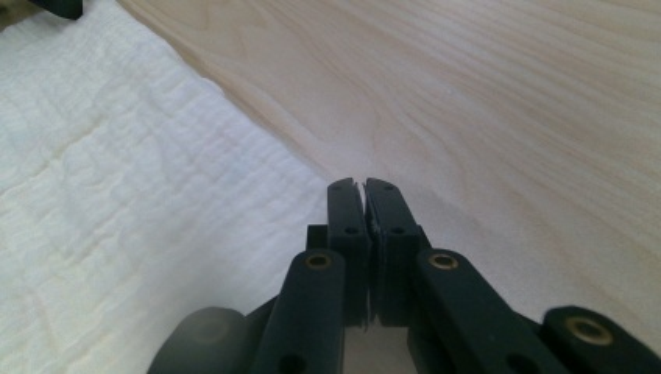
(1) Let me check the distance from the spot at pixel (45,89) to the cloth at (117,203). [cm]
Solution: Close to 11.1 cm.
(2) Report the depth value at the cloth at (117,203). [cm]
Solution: Roughly 14.0 cm from the viewpoint.
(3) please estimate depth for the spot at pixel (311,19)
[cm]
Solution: Roughly 17.3 cm.
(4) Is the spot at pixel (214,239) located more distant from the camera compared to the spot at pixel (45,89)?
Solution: no
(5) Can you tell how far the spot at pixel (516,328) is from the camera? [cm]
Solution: Roughly 5.2 cm.
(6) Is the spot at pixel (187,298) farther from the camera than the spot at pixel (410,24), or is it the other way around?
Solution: The spot at pixel (410,24) is the farther one.
